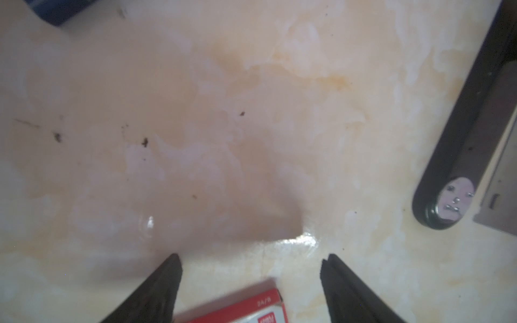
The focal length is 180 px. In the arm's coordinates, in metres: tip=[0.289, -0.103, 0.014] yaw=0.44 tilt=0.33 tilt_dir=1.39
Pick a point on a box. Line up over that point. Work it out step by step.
Box: at (262, 308)
Going straight down, the gripper lands at: (246, 252)
Error right in the image: about 0.007 m
Error up in the image: about -0.027 m
Image right, in the arm's axes = (cos(yaw), sin(yaw)) = (cos(0.44), sin(0.44)) = (0.905, 0.426)
Image up, in the arm's axes = (-sin(yaw), cos(yaw)) = (-0.426, 0.905)
Move = error right * image right + error up * image up = 0.007 * (0.905, 0.426) + (-0.027) * (-0.426, 0.905) = (0.018, -0.021) m
Target = tip + move = (0.289, -0.103) + (0.018, -0.021) = (0.307, -0.124) m
Distance to move = sqrt(0.018^2 + (-0.021)^2) = 0.028 m
Lined up to begin with (within 0.02 m)? 0.028 >= 0.02, so no
